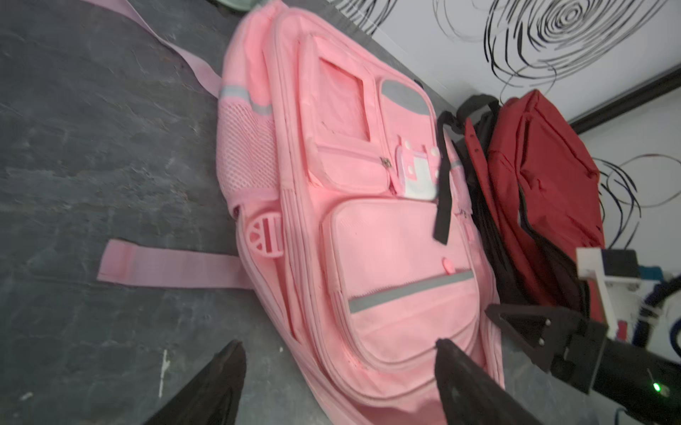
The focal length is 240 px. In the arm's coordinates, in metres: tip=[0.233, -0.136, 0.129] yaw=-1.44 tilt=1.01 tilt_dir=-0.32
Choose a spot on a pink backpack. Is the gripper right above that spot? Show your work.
Pink backpack: at (330, 152)
Spot straight below the gripper: (250, 336)
Error right in the image ≈ 0.036 m
Error up in the image ≈ 0.144 m
Image right, in the arm's axes = (cos(yaw), sin(yaw)) = (cos(-1.44), sin(-1.44)) = (0.130, -0.991)
Image up, in the arm's axes = (-sin(yaw), cos(yaw)) = (0.991, 0.130)
Move = error right * image right + error up * image up = 0.036 * (0.130, -0.991) + 0.144 * (0.991, 0.130) = (0.147, -0.017) m
New position = tip + move = (0.233, -0.136) + (0.147, -0.017) = (0.380, -0.153) m
Distance to move = sqrt(0.147^2 + (-0.017)^2) = 0.148 m
Lined up (within 0.02 m)? 0.148 >= 0.02, so no
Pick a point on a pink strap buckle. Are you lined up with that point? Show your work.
Pink strap buckle: at (263, 232)
Spot straight below the gripper: (250, 336)
Error right in the image ≈ -0.011 m (as if seen from straight overhead; perspective puts the point's pixel right of the landing spot)
Error up in the image ≈ 0.067 m
Image right, in the arm's axes = (cos(yaw), sin(yaw)) = (cos(-1.44), sin(-1.44)) = (0.130, -0.991)
Image up, in the arm's axes = (-sin(yaw), cos(yaw)) = (0.991, 0.130)
Move = error right * image right + error up * image up = -0.011 * (0.130, -0.991) + 0.067 * (0.991, 0.130) = (0.065, 0.020) m
New position = tip + move = (0.233, -0.136) + (0.065, 0.020) = (0.298, -0.116) m
Distance to move = sqrt(0.065^2 + 0.020^2) = 0.068 m
Lined up (within 0.02 m)? 0.068 >= 0.02, so no
